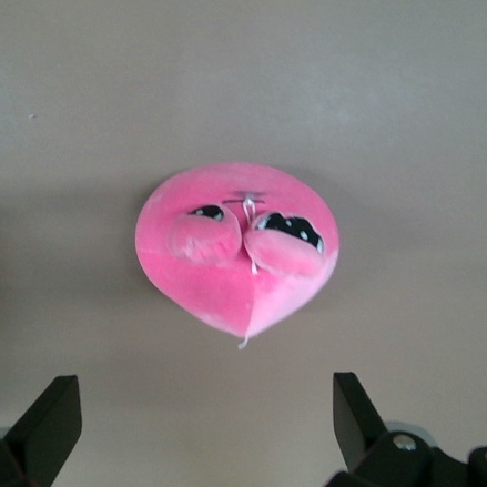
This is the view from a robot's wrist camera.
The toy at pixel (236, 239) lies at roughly 29 centimetres from the camera.
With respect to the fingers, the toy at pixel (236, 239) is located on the right.
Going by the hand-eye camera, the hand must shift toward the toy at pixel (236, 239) up.
